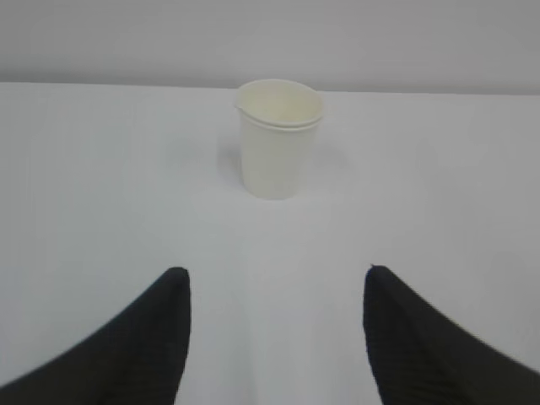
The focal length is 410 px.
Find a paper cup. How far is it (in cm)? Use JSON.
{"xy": [278, 139], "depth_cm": 31.7}
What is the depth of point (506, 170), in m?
0.436
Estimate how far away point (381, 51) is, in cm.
53.2
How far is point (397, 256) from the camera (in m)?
0.326
